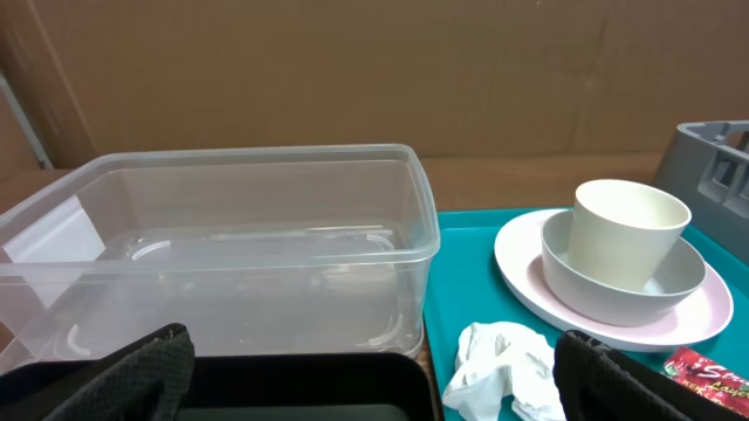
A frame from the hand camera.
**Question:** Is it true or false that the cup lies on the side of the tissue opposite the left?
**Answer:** true

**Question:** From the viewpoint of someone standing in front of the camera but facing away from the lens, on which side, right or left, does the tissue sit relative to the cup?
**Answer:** left

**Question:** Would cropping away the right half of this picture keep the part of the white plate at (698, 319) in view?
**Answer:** no

